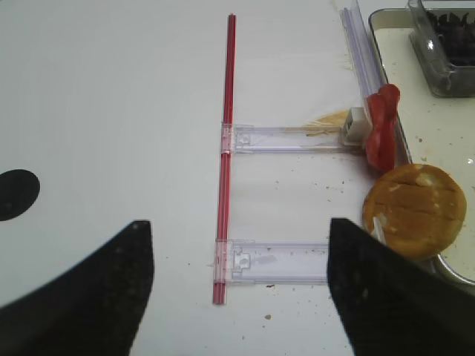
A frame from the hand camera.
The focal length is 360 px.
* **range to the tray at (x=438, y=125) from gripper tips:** 334 mm
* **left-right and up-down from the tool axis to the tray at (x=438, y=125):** 207 mm right / 33 mm down
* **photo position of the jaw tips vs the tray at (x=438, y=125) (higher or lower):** lower
